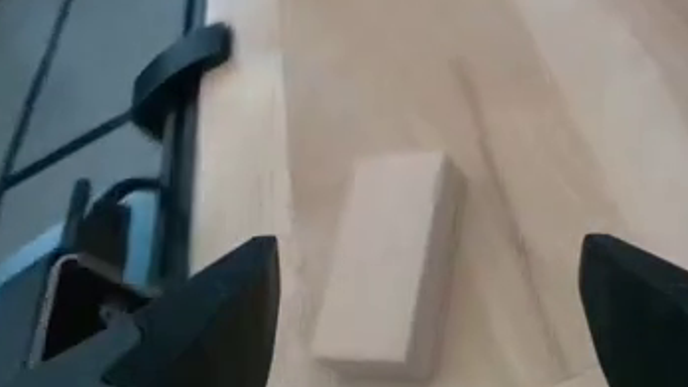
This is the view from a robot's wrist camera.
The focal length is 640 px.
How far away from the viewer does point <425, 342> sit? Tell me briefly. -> Looking through the camera, point <425, 342> is about 16.2cm away.
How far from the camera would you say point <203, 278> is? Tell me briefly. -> Point <203, 278> sits 8.7cm from the camera.
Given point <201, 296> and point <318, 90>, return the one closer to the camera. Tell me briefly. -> Of point <201, 296> and point <318, 90>, the lower depth value goes to point <201, 296>.
